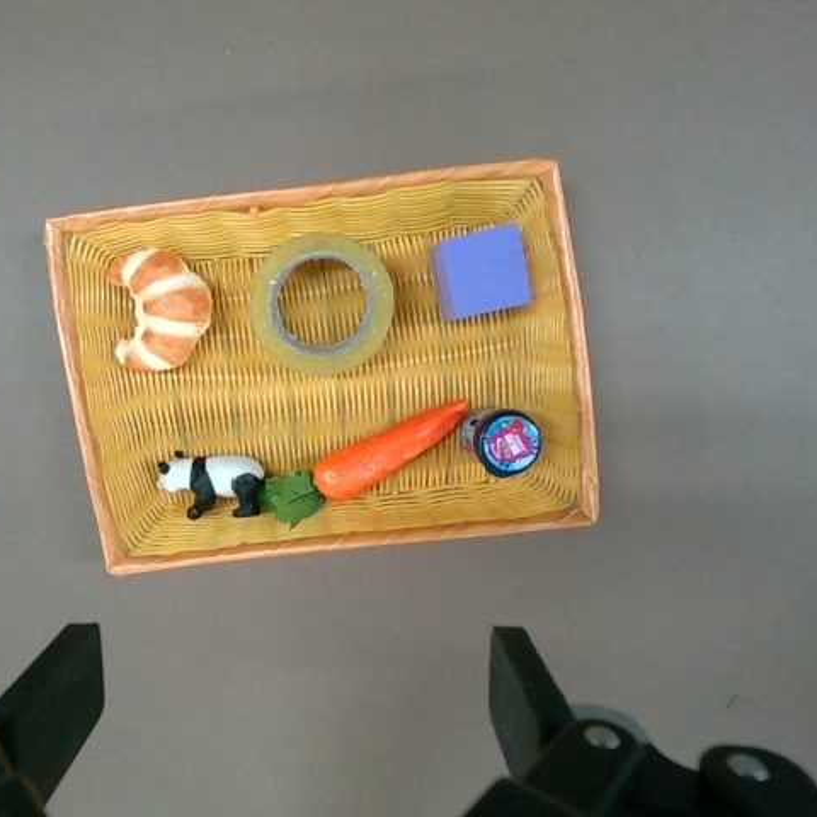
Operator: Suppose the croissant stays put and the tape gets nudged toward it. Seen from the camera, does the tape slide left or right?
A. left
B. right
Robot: A
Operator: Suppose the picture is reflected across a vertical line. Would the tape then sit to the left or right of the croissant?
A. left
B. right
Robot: A
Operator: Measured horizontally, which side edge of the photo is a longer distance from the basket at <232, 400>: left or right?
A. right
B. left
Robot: A
